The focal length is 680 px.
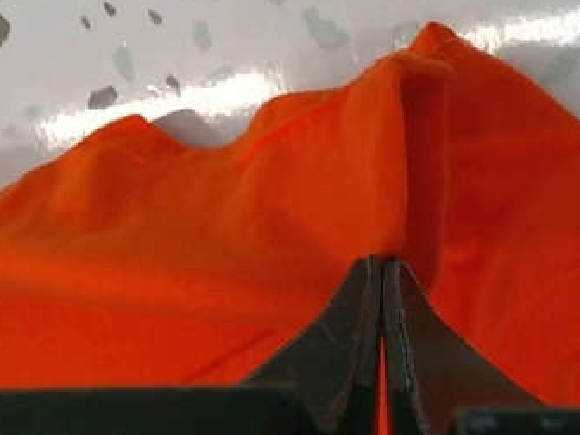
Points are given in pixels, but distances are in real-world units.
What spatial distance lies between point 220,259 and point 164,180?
4.2 cm

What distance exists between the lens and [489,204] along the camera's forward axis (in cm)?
22.5

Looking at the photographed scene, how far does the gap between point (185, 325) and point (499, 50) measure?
0.497 ft

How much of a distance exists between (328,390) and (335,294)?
4.2cm

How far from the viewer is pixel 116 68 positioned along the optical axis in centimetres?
27.8

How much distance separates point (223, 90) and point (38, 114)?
0.082 meters

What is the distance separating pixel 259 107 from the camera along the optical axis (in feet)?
0.843

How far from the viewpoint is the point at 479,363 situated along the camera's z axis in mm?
86

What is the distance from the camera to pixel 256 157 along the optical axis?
0.236m

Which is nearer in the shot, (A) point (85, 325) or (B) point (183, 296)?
(B) point (183, 296)

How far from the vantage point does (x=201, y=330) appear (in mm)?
259

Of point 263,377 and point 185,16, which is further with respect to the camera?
point 185,16

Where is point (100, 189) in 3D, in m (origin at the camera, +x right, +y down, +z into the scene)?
(-0.067, -0.010, 0.255)

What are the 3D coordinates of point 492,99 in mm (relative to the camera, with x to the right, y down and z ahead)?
(66, -38, 213)

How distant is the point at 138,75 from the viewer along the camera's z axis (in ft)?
0.903

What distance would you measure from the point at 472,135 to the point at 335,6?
0.073m

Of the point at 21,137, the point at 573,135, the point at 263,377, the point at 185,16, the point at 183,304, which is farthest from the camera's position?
the point at 21,137

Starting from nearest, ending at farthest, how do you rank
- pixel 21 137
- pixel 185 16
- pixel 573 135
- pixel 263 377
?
pixel 263 377, pixel 573 135, pixel 185 16, pixel 21 137

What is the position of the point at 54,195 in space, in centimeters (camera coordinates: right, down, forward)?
(-8.5, -0.8, 26.2)

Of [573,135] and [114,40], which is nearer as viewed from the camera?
[573,135]

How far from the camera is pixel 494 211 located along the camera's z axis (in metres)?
0.226

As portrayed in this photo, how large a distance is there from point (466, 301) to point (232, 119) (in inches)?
4.42

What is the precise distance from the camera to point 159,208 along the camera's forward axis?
0.819 feet
